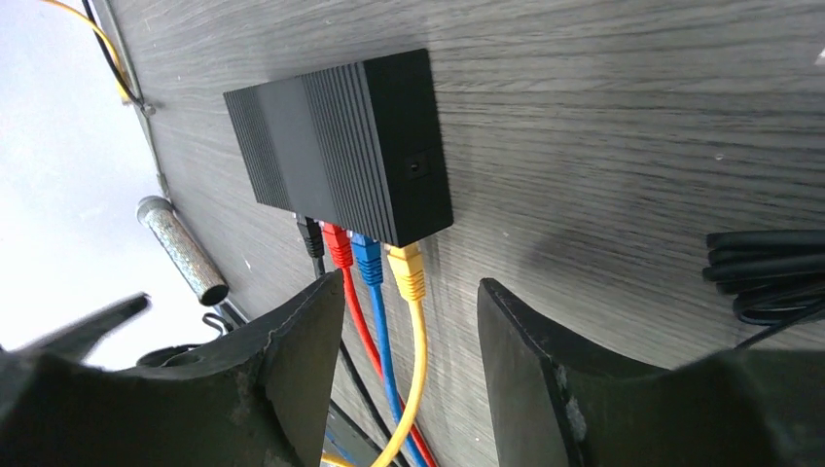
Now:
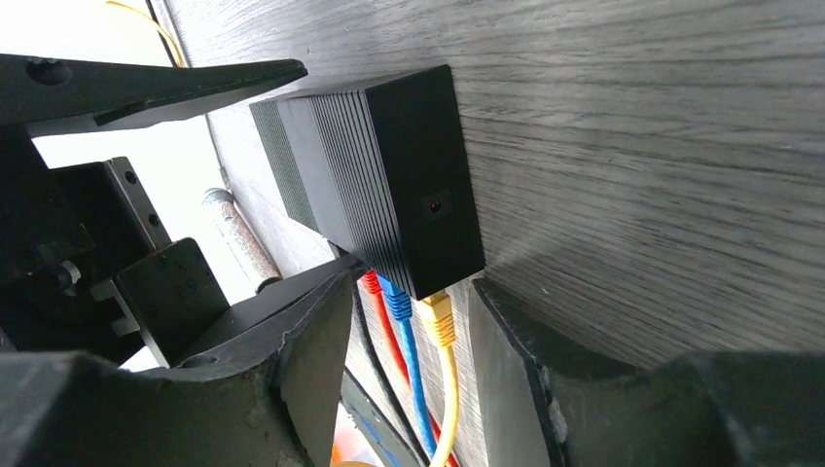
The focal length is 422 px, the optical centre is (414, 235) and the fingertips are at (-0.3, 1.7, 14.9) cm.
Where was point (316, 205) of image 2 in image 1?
[292, 182]
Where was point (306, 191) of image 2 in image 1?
[282, 170]
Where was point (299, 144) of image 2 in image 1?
[280, 123]
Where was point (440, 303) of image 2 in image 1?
[414, 258]
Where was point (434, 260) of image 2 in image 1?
[413, 213]
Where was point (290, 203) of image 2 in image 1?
[260, 186]
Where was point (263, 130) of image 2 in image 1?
[238, 117]
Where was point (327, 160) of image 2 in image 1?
[314, 131]
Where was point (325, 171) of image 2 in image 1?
[310, 144]
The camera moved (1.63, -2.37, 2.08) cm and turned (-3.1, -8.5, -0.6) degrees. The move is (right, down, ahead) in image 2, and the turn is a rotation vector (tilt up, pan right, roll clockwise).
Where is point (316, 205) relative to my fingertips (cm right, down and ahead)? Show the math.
In image 1: (292, 182)
Lens distortion: small
With the camera's turn undone = (292, 182) rotated by (3.1, 8.5, 0.6) degrees = (357, 160)
Shift in y = 160 − 205 = -45 px
Pixels from centre = 160 − 235 = -75 px
Depth = (focal length × move down − pixels from centre × move ahead) / shift = (422 × (-2.37) − (-75) × 2.08) / (-45) = (-1000.14 − (-156)) / (-45) = -844.14 / (-45) = 18.8 cm
Right of the camera = (x − centre x) × depth / focal length = (316 − 414) × 18.8 / 422 = -4.4 cm
Down from the camera = (y − centre y) × depth / focal length = (205 − 235) × 18.8 / 422 = -1.3 cm
From the fingertips = (right, down, depth) − fingertips = (-4.4, -1.3, 18.8) − (-0.3, 1.7, 14.9) = (-4.1, -3.0, 3.9) cm
Is that point where the fingertips would close? no
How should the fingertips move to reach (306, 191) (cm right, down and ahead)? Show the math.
In image 1: (282, 170)
Lens distortion: small
With the camera's turn undone = (282, 170) rotated by (3.1, 8.5, 0.6) degrees = (348, 148)
Shift in y = 148 − 191 = -43 px
Pixels from centre = 148 − 235 = -87 px
Depth = (focal length × move down − pixels from centre × move ahead) / shift = (422 × (-2.37) − (-87) × 2.08) / (-43) = (-1000.14 − (-180.96)) / (-43) = -819.18 / (-43) = 19.1 cm
Right of the camera = (x − centre x) × depth / focal length = (306 − 414) × 19.1 / 422 = -4.9 cm
Down from the camera = (y − centre y) × depth / focal length = (191 − 235) × 19.1 / 422 = -2.0 cm
From the fingertips = (right, down, depth) − fingertips = (-4.9, -2.0, 19.1) − (-0.3, 1.7, 14.9) = (-4.6, -3.7, 4.2) cm
Is that point where the fingertips would close? no
